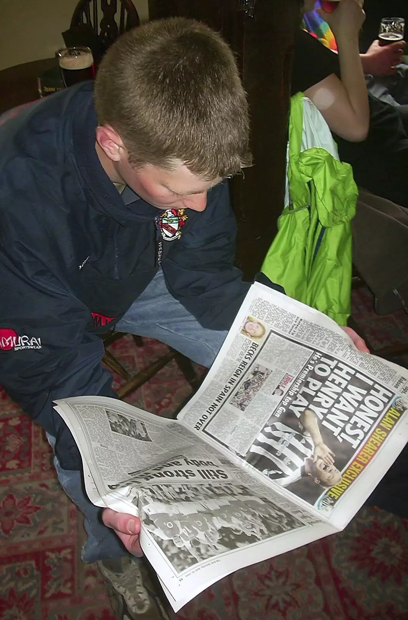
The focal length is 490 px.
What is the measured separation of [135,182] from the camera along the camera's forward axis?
62 cm

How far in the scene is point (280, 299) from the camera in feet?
2.43

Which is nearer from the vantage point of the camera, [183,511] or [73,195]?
[183,511]

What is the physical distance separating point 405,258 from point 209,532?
0.70 metres

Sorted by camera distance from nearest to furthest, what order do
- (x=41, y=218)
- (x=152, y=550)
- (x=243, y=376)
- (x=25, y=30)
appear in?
(x=152, y=550), (x=41, y=218), (x=243, y=376), (x=25, y=30)

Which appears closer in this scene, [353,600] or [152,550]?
[152,550]

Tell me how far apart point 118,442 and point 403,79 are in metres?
1.07

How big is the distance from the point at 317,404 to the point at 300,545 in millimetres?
197

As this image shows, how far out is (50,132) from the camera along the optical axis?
62cm

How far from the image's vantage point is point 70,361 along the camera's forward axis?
65 cm

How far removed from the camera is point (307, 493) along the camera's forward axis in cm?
64

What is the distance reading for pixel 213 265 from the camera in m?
0.86

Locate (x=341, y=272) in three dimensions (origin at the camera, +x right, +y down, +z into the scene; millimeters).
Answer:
(269, -74, 957)

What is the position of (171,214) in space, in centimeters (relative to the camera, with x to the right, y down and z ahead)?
(-5, -15, 79)

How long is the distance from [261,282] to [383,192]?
44cm

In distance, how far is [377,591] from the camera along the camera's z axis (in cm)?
93

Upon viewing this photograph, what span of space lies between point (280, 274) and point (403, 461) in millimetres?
394

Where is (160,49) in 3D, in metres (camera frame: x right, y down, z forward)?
(-0.05, -0.28, 0.52)

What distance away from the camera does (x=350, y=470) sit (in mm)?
648

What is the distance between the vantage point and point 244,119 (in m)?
0.56

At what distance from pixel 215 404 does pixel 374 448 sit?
230 millimetres

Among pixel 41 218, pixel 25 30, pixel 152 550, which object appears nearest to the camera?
pixel 152 550

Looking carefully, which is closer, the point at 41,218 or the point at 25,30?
the point at 41,218
